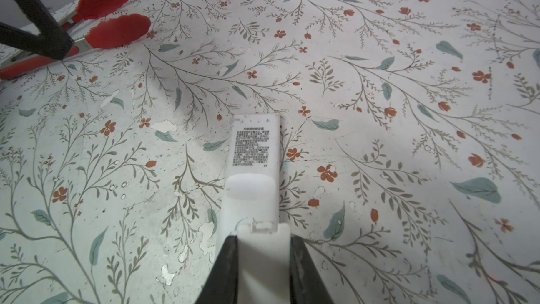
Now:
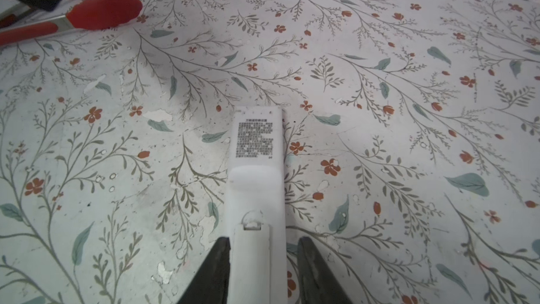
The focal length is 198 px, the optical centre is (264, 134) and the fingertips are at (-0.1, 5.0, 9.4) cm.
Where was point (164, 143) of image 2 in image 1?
[169, 153]
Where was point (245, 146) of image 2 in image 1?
[241, 155]
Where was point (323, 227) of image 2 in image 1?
[317, 234]
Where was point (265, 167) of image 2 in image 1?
[259, 175]
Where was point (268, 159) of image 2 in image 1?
[263, 167]
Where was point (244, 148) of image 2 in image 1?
[241, 157]
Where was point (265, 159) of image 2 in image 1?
[261, 167]
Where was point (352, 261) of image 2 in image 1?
[346, 269]
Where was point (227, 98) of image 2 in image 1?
[227, 107]
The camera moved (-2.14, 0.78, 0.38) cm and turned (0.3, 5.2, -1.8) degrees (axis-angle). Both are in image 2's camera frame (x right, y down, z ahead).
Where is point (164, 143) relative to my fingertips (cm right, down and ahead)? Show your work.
In image 1: (169, 153)
Lens distortion: small
With the camera's turn undone = (169, 153) rotated by (-0.3, -5.2, 1.8) degrees = (145, 152)
Disparity in x = 145 − 164 = -19 px
Pixels from centre = 145 − 264 = -119 px
Depth = (focal length × move right − pixels from centre × move ahead) ÷ disparity = (198 × (-2.14) − (-119) × 0.38) ÷ (-19) = (-423.72 − (-45.22)) ÷ (-19) = -378.5 ÷ (-19) = 19.9 cm
Right of the camera = (x − centre x) × depth ÷ focal length = (164 − 264) × 19.9 ÷ 198 = -10.1 cm
Down from the camera = (y − centre y) × depth ÷ focal length = (143 − 134) × 19.9 ÷ 198 = 0.9 cm
Offset = (right, down, depth) − fingertips = (-10.1, 0.9, 19.9) − (-0.1, 5.0, 9.4) = (-10.0, -4.1, 10.5) cm
Would closing now pinch that exact spot? no
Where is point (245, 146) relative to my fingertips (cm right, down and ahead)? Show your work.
In image 1: (241, 155)
Lens distortion: small
With the camera's turn undone = (241, 155) rotated by (-0.3, -5.2, 1.8) degrees = (222, 155)
Disparity in x = 222 − 245 = -23 px
Pixels from centre = 222 − 264 = -42 px
Depth = (focal length × move right − pixels from centre × move ahead) ÷ disparity = (198 × (-2.14) − (-42) × 0.38) ÷ (-23) = (-423.72 − (-15.96)) ÷ (-23) = -407.76 ÷ (-23) = 17.7 cm
Right of the camera = (x − centre x) × depth ÷ focal length = (245 − 264) × 17.7 ÷ 198 = -1.7 cm
Down from the camera = (y − centre y) × depth ÷ focal length = (146 − 134) × 17.7 ÷ 198 = 1.1 cm
Offset = (right, down, depth) − fingertips = (-1.7, 1.1, 17.7) − (-0.1, 5.0, 9.4) = (-1.6, -3.9, 8.3) cm
Would closing now pinch that exact spot? no
